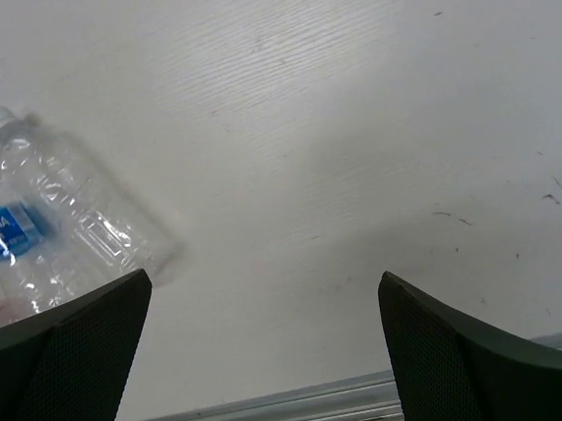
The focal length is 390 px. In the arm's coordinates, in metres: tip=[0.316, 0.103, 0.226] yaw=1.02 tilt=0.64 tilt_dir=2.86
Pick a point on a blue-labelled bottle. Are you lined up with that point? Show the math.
Blue-labelled bottle: at (2, 233)
Where the gripper would land if lowered straight down: (318, 190)
Offset right in the image ≈ -0.297 m
Offset up in the image ≈ -0.043 m
Image right, in the arm's axes = (cos(yaw), sin(yaw)) = (cos(1.02), sin(1.02)) = (0.523, 0.852)
Image up, in the arm's axes = (-sin(yaw), cos(yaw)) = (-0.852, 0.523)
Move = offset right × image right + offset up × image up = -0.297 × (0.523, 0.852) + (-0.043) × (-0.852, 0.523) = (-0.119, -0.276) m
Target = tip + move = (0.316, 0.103) + (-0.119, -0.276) = (0.197, -0.173) m
Distance to move = √((-0.119)² + (-0.276)²) = 0.301 m
Lined up (within 0.02 m)? 0.301 ≥ 0.02, so no
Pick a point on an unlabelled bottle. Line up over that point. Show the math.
Unlabelled bottle: at (96, 223)
Where the gripper would land if lowered straight down: (318, 190)
Offset right in the image ≈ -0.233 m
Offset up in the image ≈ -0.043 m
Image right, in the arm's axes = (cos(yaw), sin(yaw)) = (cos(1.02), sin(1.02)) = (0.523, 0.852)
Image up, in the arm's axes = (-sin(yaw), cos(yaw)) = (-0.852, 0.523)
Move = offset right × image right + offset up × image up = -0.233 × (0.523, 0.852) + (-0.043) × (-0.852, 0.523) = (-0.085, -0.221) m
Target = tip + move = (0.316, 0.103) + (-0.085, -0.221) = (0.231, -0.118) m
Distance to move = √((-0.085)² + (-0.221)²) = 0.237 m
Already lined up (within 0.02 m)? 0.237 ≥ 0.02, so no
